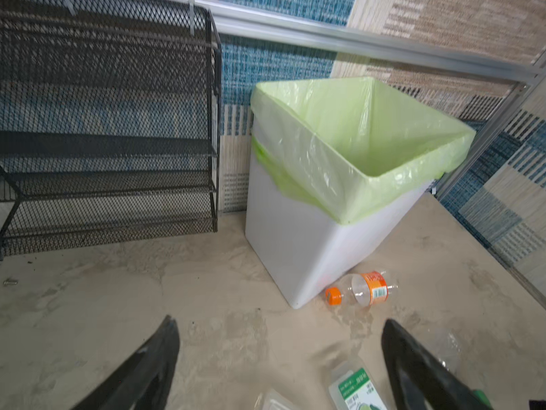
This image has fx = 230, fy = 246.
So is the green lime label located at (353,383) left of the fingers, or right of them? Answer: right
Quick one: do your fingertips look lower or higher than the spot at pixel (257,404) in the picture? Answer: higher
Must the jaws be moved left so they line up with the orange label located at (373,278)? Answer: no
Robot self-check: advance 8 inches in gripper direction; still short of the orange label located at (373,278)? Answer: yes
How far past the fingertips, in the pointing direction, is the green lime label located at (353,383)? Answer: 0.126 meters
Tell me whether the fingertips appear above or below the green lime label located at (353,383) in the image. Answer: above
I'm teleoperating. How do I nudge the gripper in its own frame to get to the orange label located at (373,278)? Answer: right: 0.188 meters, down: 0.245 meters and forward: 0.273 meters
